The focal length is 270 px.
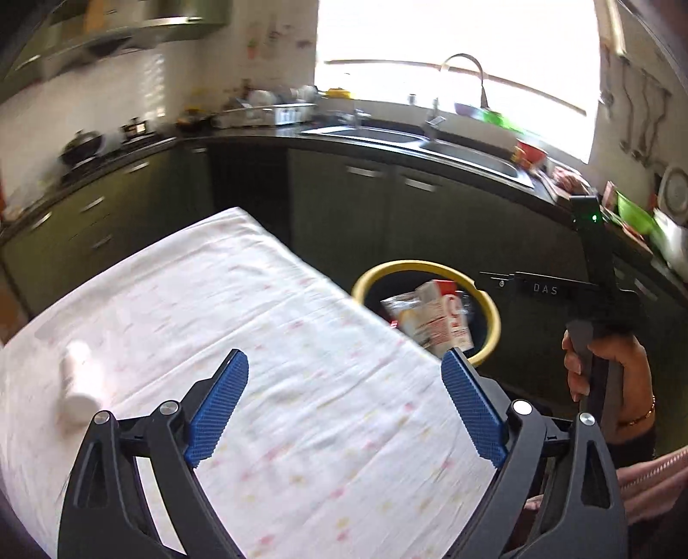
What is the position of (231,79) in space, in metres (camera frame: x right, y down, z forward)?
(-0.742, -1.380, 1.276)

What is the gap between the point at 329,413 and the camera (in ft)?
0.684

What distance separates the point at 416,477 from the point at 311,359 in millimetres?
149

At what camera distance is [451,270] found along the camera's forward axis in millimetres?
450

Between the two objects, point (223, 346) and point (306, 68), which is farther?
point (306, 68)

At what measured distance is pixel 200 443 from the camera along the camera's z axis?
0.063 meters

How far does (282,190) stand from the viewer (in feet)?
3.204

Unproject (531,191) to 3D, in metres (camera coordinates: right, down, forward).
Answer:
(0.500, -0.240, 0.532)

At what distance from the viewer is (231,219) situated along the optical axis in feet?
1.428

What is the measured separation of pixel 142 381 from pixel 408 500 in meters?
0.274

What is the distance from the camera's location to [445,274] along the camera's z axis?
455 millimetres

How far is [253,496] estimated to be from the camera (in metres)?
0.145

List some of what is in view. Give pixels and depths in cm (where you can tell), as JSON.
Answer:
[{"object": "white bottle", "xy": [79, 382]}, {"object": "yellow-rimmed bin", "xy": [489, 314], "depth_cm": 37.0}, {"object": "red-and-white carton", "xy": [447, 318], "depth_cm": 35.3}, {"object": "white tablecloth", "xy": [266, 326], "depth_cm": 28.0}]

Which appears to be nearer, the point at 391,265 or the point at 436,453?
the point at 436,453

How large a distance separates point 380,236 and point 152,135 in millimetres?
1523

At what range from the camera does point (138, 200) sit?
3.562ft

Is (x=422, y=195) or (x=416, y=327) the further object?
(x=422, y=195)

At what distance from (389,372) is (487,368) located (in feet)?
2.898
